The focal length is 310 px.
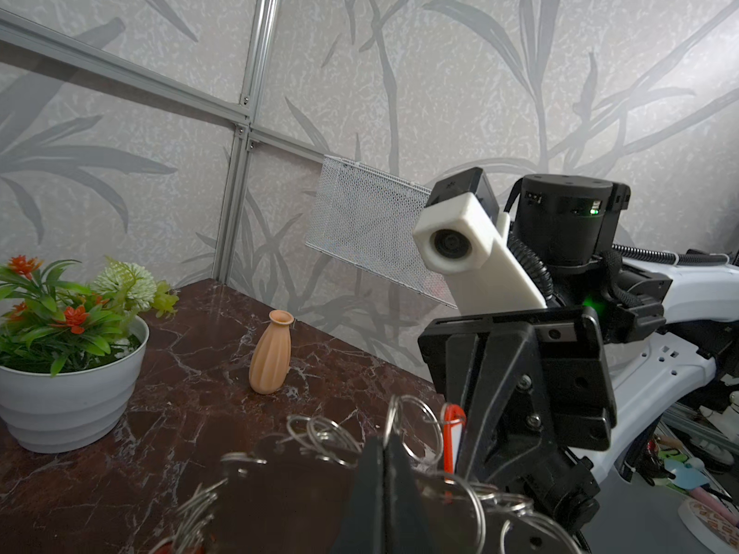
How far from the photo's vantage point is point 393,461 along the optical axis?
3.13 inches

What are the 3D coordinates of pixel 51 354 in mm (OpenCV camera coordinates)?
(-314, 72, 324)

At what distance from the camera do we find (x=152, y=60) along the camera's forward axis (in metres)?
0.53

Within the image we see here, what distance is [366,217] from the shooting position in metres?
0.72

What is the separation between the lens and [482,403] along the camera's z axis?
142 millimetres

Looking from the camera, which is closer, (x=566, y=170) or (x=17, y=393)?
(x=17, y=393)

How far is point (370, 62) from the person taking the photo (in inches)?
26.08

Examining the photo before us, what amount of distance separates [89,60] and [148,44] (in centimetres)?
11.6

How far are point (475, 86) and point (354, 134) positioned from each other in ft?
0.88

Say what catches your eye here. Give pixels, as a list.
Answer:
- keyring (328, 430)

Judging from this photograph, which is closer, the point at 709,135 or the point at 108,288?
the point at 108,288

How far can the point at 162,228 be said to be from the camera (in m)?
0.67

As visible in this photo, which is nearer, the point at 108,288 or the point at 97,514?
the point at 97,514

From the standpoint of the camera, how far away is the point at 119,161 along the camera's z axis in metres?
0.55

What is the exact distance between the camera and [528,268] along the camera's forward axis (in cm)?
18.1

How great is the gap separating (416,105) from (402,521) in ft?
2.33

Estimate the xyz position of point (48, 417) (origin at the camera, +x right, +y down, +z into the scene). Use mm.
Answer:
(-321, 132, 327)

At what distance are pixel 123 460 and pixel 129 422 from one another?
54mm
